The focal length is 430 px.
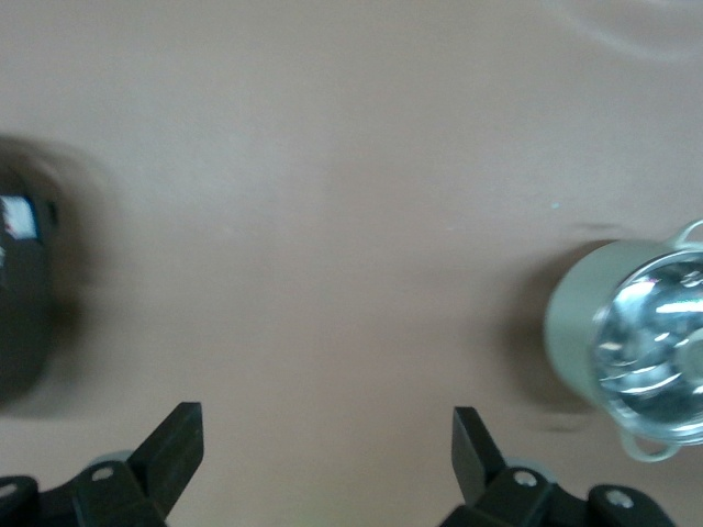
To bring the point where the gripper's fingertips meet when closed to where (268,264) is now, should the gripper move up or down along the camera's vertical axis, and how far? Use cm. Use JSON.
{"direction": "up", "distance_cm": 6.8}

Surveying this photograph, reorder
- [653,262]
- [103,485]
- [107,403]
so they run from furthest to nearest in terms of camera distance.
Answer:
1. [107,403]
2. [653,262]
3. [103,485]

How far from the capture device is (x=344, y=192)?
23.95 inches

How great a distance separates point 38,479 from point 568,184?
0.92m

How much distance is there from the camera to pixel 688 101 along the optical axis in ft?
1.96

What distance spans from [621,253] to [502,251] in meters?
0.15

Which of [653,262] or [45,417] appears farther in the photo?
[45,417]

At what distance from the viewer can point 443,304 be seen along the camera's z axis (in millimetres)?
630

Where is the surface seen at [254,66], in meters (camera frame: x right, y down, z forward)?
(-0.139, -0.279, 0.585)

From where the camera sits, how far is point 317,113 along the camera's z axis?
595mm

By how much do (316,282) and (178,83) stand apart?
33.8cm

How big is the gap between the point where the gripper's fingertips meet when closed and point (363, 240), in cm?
46.4

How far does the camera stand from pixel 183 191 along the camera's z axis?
60.6 centimetres

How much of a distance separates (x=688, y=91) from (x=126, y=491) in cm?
78.3

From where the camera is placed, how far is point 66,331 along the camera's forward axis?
62.9 cm

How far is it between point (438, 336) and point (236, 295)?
305 mm

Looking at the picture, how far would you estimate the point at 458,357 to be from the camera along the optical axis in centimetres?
64.0

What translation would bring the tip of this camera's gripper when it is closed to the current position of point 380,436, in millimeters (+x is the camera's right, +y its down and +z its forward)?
(50, 197, 491)

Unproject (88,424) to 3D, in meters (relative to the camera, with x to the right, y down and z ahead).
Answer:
(-0.410, 0.240, 0.649)

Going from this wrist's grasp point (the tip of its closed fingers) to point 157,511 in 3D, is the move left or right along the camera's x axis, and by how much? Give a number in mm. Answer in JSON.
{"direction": "left", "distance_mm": 31}

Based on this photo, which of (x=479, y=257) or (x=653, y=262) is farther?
(x=479, y=257)

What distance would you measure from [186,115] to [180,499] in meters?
0.58

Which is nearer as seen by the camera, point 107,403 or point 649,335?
point 649,335

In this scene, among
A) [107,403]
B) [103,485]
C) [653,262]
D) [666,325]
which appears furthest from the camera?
[107,403]

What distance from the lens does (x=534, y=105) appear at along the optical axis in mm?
597

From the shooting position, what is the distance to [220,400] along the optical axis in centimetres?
64.6

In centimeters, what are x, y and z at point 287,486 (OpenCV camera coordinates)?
(-10.6, 34.3, 66.4)
